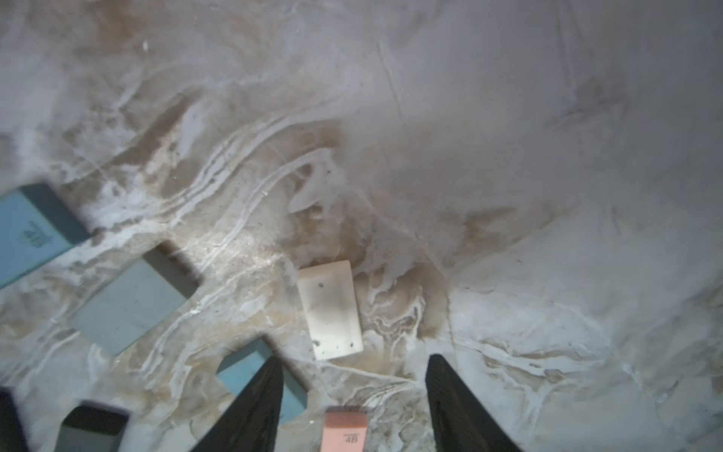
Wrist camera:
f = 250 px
Operator: Still short of the pink eraser located at (345, 424) after the jaws advance 5 cm straight ahead?
Robot: No
Operator: Find the gripper displacement, left-right and up-down in the camera view, that aligns it with the pink eraser located at (345, 424). I need it in cm.
Robot: Left by 0.7 cm and down by 7.1 cm
Operator: How far is the fingertip position from the blue-grey eraser located at (239, 366) in cm?
Robot: 6.4 cm
